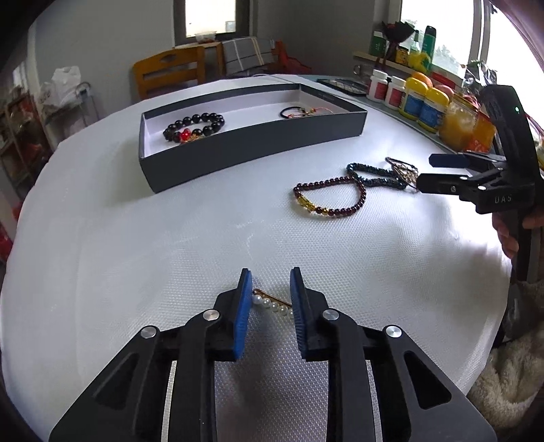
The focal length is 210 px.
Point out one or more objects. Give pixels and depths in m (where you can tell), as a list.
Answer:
- pearl hair clip (272, 304): 0.120 m
- dark tray (238, 153): 0.201 m
- maroon bead bracelet (326, 199)
- black cord bracelet (299, 111)
- black bead bracelet (201, 124)
- teal bead bracelet (377, 177)

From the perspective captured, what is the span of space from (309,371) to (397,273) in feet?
0.312

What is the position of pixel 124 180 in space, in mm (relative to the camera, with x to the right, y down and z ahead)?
(-173, -53, 198)

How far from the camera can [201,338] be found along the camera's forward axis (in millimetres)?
62

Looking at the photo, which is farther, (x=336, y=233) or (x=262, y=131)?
(x=262, y=131)

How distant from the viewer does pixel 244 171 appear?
8.04 inches

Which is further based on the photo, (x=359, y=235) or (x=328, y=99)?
(x=328, y=99)

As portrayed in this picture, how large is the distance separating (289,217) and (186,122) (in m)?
0.235

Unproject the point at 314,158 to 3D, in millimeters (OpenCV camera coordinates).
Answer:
(48, -74, 224)

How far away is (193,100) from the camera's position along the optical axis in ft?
0.890

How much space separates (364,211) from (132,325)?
7.97 inches

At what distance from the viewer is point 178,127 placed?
268 millimetres

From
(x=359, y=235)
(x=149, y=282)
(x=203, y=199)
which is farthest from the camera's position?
(x=203, y=199)

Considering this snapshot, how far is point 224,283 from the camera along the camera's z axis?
0.421 ft

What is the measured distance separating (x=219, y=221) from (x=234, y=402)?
0.421 feet

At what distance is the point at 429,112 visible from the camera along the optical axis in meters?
0.331

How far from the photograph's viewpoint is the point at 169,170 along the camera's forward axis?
172 mm

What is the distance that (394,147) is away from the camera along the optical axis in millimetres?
269
